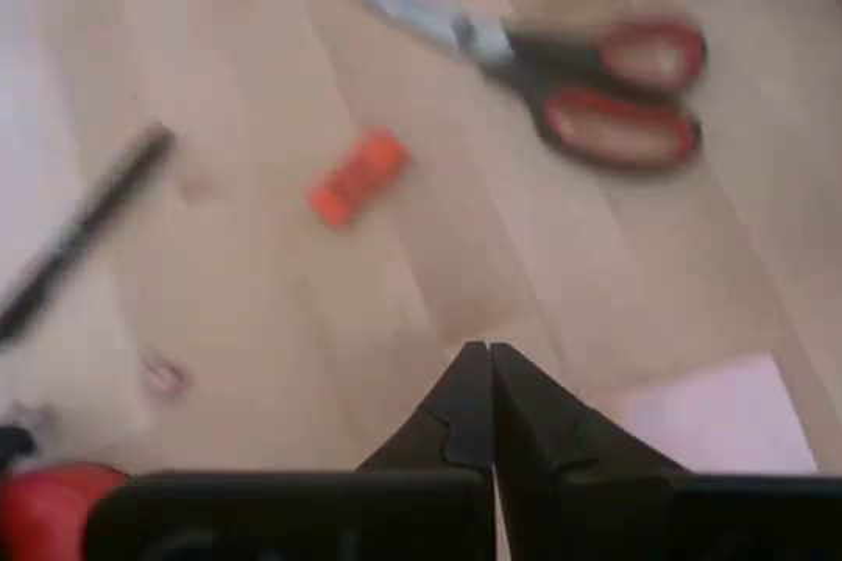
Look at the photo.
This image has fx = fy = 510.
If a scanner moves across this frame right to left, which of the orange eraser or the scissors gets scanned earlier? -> The scissors
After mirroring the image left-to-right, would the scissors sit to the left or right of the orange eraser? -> Left
